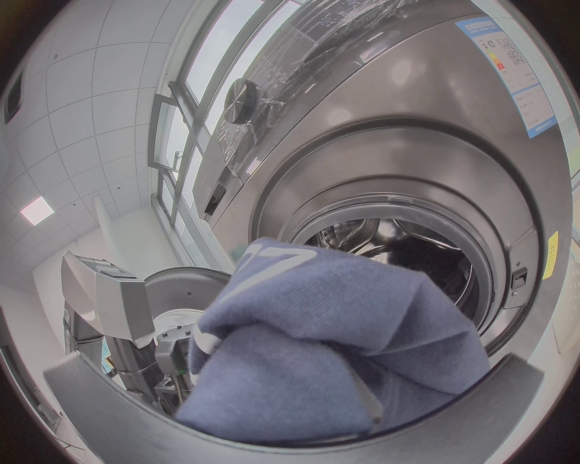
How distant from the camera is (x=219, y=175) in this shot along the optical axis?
9.17 inches

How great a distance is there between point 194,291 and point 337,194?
0.30m

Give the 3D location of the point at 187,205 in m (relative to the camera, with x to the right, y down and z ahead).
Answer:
(-1.751, -0.431, 2.366)

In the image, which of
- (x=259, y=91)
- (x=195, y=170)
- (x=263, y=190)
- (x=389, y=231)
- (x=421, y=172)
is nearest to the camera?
(x=421, y=172)

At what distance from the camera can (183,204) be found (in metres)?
2.36

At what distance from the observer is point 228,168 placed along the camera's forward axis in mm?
217

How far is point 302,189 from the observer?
0.18 meters

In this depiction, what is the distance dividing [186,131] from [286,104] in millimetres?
2124

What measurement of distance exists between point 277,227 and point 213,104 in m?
1.68

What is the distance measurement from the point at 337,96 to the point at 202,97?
5.952ft

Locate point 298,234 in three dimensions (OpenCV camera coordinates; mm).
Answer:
(11, 5, 211)

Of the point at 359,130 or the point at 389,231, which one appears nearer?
the point at 359,130

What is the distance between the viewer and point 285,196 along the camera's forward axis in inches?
7.91

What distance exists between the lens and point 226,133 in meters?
0.20

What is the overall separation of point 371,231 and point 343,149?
35.0 cm

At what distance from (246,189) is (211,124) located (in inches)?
63.73

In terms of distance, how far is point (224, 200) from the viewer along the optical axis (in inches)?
10.68

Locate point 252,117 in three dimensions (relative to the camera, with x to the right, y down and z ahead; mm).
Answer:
(-44, -132, 155)

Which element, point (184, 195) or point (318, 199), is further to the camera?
point (184, 195)

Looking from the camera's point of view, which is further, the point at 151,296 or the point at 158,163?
the point at 158,163

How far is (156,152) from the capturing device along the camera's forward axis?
1.97 metres

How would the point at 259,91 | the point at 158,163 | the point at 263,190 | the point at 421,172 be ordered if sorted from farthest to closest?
the point at 158,163, the point at 263,190, the point at 259,91, the point at 421,172

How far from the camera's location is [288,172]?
179mm
